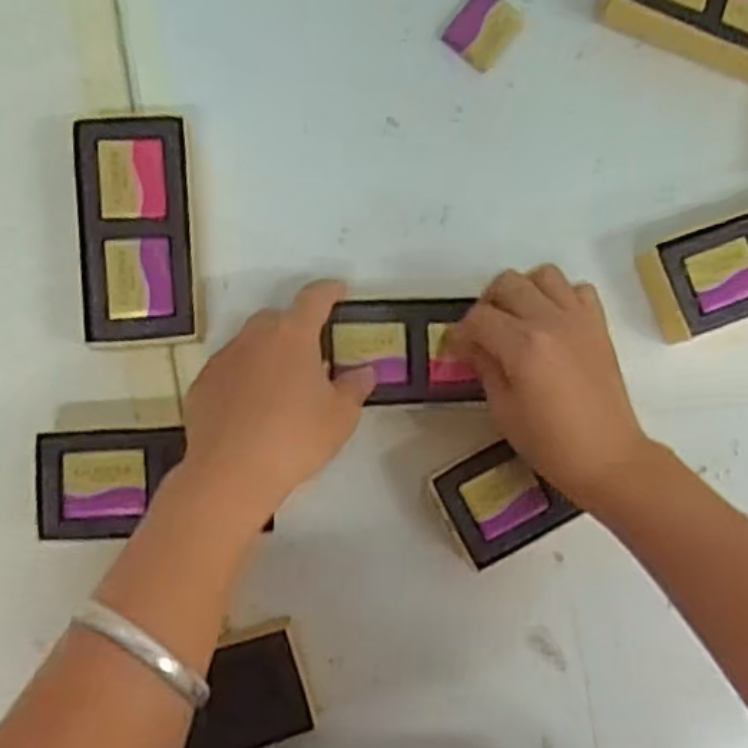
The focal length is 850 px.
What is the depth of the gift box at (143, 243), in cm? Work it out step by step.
Edges: (128, 115), (142, 344)
Physical span ~ 11.7 cm
Apparent span = sqrt((142 - 128)**2 + (344 - 115)**2) = 229 px
Depth = focal length * physical span / apparent span = 850 * 11.7 / 229 = 43.4 cm
